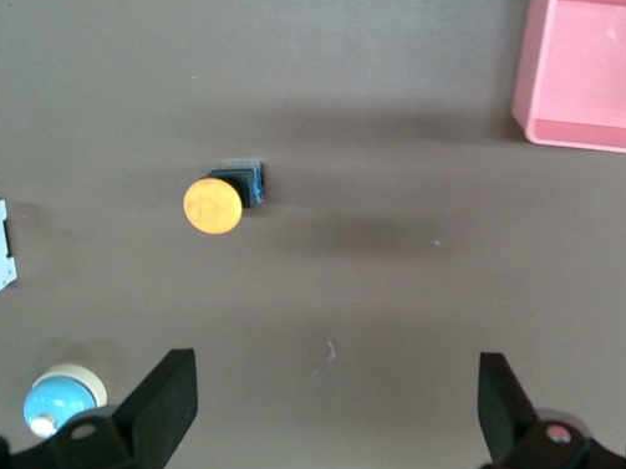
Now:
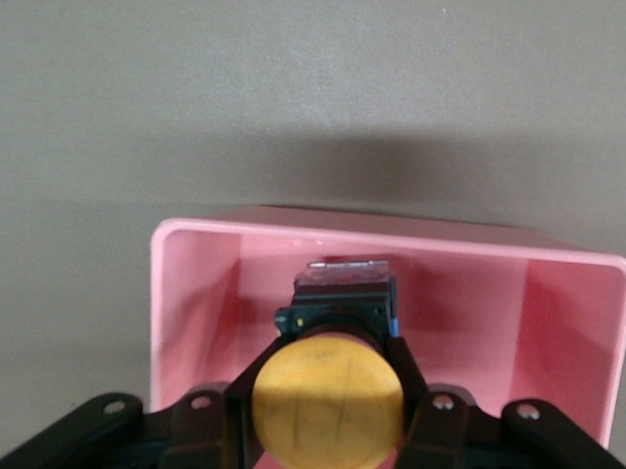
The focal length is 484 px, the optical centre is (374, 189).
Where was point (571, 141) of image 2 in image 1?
out of view
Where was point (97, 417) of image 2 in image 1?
on the gripper
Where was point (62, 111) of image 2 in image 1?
out of view
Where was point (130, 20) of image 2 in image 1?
out of view
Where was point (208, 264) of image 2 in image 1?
[542, 11]
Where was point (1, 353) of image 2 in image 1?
[382, 86]
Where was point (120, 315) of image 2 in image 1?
[453, 63]
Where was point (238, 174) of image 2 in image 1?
out of view
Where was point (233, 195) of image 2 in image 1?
out of view
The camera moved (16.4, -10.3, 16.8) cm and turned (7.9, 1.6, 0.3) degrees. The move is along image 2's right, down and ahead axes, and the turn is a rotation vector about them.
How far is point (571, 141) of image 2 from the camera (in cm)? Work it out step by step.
In image 1: out of view, so can't triangulate
Estimated depth ≈ 20.8 cm
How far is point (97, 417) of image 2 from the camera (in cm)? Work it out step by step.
In image 1: it moves with the camera, so can't triangulate
Estimated depth ≈ 10.4 cm
